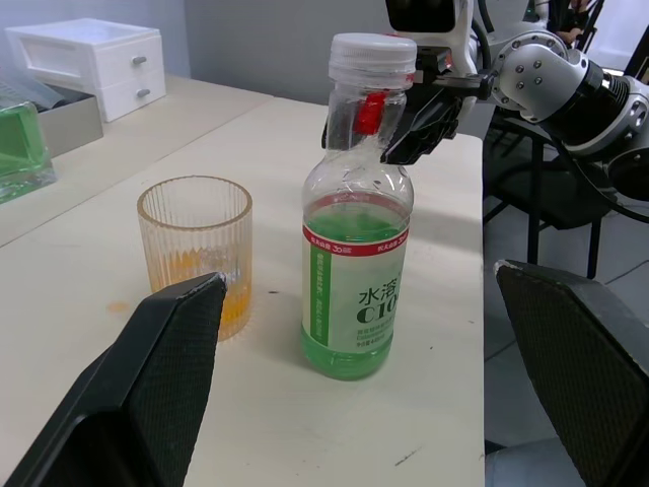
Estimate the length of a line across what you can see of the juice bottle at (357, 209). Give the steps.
Actual size ≈ 19.6 cm
Endpoints: (354, 379), (361, 34)
Size in the image = sqrt((361 - 354)^2 + (379 - 34)^2) = 345 px
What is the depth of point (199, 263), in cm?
23.5
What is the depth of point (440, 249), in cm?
39.0
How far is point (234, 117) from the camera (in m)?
0.638
